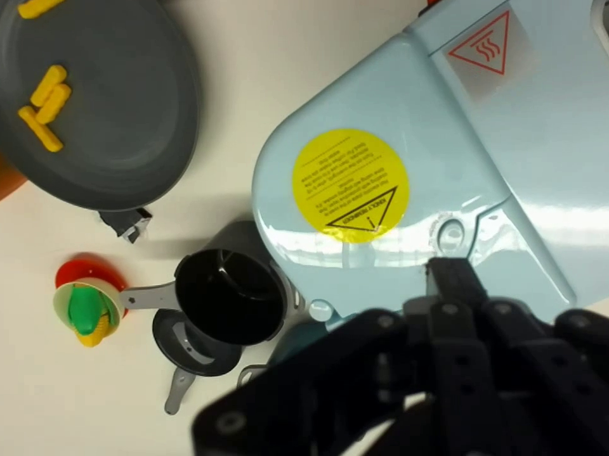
* **measured distance the round button at x=450, y=233 to the frying pan at x=123, y=125:** 0.39 m.
* **proximity winner the frying pan at x=123, y=125 vs the round button at x=450, y=233:** The round button.
* **the round yellow label at x=349, y=179 aperture needed:** 0.06 m.
